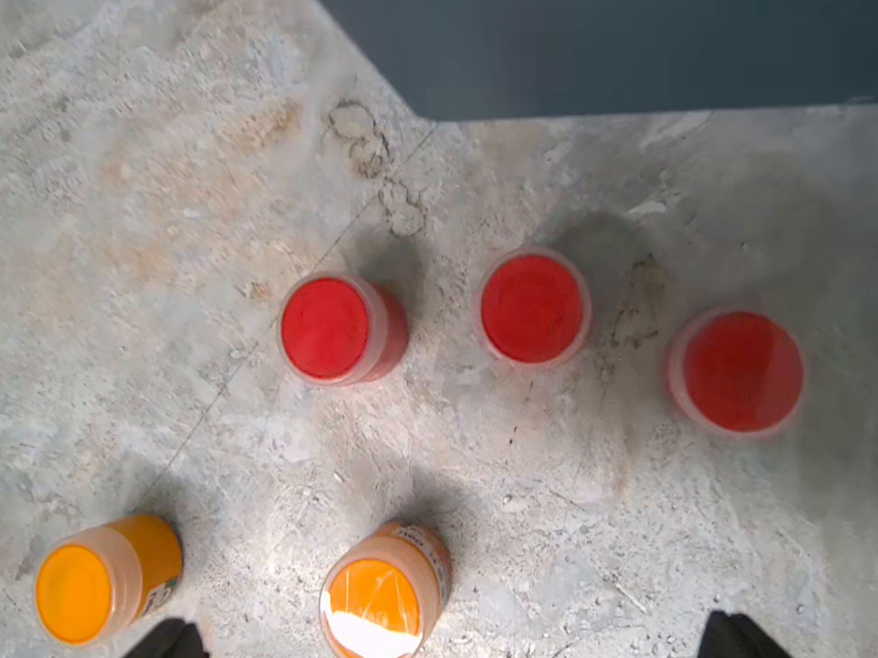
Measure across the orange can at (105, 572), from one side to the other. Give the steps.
True size ≈ 3.2 cm
Edge pixels: (86, 530), (130, 624)
Size in the image = √((130 - 86)² + (624 - 530)²) = 104 px
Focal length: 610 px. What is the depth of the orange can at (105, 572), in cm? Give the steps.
Distance = focal length × true size / size in the image = 610 × 3.2 / 104 = 18.8 cm
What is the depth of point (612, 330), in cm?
19.8
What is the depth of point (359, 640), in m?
0.171
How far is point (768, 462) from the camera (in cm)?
18.4
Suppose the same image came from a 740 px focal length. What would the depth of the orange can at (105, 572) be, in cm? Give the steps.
Distance = focal length × true size / size in the image = 740 × 3.2 / 104 = 22.8 cm
